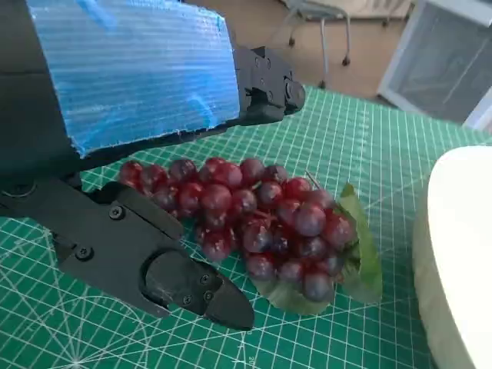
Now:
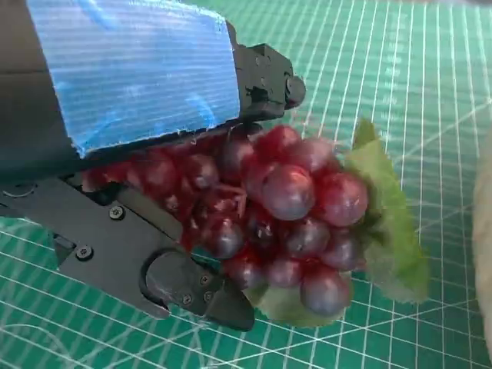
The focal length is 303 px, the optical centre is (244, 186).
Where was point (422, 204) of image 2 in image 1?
[381, 238]
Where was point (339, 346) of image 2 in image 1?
[332, 319]
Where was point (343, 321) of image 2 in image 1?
[334, 305]
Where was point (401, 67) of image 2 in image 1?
[366, 147]
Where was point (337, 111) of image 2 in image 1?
[325, 171]
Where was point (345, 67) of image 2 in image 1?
[329, 141]
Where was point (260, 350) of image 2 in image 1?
[281, 319]
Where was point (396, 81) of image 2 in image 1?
[363, 156]
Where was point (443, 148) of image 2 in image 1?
[394, 204]
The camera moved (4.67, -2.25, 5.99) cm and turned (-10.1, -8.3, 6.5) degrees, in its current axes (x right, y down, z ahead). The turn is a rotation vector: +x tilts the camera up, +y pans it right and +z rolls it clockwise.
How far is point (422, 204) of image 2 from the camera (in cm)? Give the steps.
Same point in image 1: (381, 238)
Lens distortion: small
With the camera's turn undone = (381, 238) rotated by (10.1, 8.3, -6.5) degrees = (439, 167)
Shift in y = 167 - 204 = -37 px
Pixels from centre = 167 - 186 = -19 px
Depth = (focal length * move down - pixels from centre * move ahead) / shift = (303 * (-2.25) - (-19) * 5.99) / (-37) = (-681.75 - (-113.81)) / (-37) = -567.94 / (-37) = 15.3 cm
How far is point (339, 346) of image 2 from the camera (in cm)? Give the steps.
Same point in image 1: (332, 319)
Lens distortion: small
With the camera's turn undone = (332, 319) rotated by (10.1, 8.3, -6.5) degrees = (387, 252)
Shift in y = 252 - 346 = -94 px
Pixels from centre = 252 - 186 = 66 px
Depth = (focal length * move down - pixels from centre * move ahead) / shift = (303 * (-2.25) - 66 * 5.99) / (-94) = (-681.75 - 395.34) / (-94) = -1077.09 / (-94) = 11.5 cm
